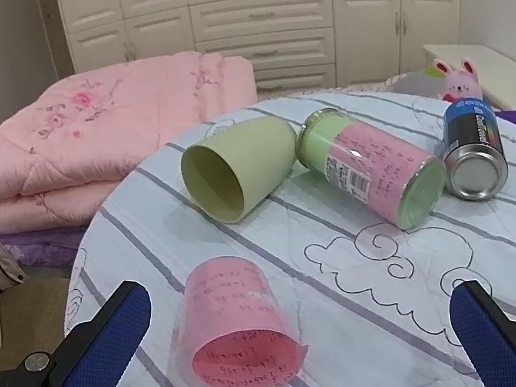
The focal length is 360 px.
Operator: Which way would a fan aimed from the green cup at the green-and-pink jar push the air, right or left as seen by the camera?
Robot: right
Operator: Were this image turned on its side counterclockwise, would the green cup be shown above or below the green-and-pink jar?
Robot: below
